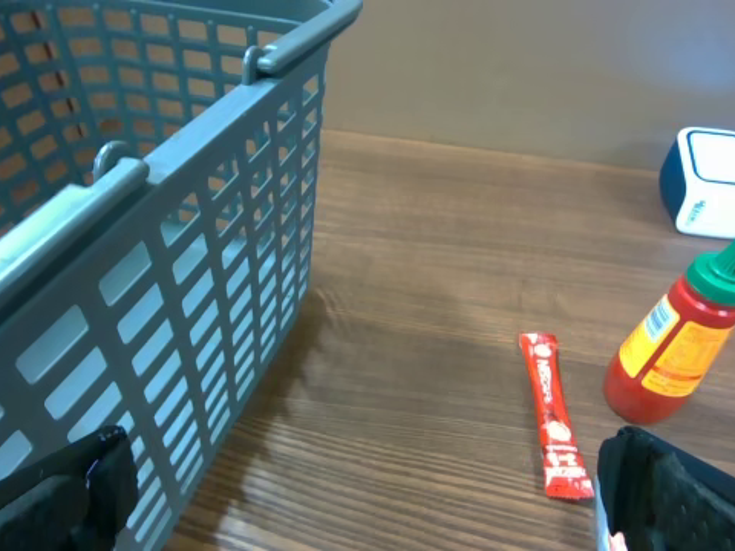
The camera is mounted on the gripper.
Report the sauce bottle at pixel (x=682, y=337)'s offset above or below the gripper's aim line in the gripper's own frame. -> 4.7 in down
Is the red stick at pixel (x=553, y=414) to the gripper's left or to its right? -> right
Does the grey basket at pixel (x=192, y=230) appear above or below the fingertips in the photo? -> above
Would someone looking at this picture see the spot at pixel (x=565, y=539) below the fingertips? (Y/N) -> Y
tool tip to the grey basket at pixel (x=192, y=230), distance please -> 6.1 in
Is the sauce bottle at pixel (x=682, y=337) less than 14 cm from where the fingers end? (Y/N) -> N
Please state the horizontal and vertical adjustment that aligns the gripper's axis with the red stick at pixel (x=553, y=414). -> 5.7 in right and 8.1 in down
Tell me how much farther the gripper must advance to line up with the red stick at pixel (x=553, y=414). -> 9.6 in
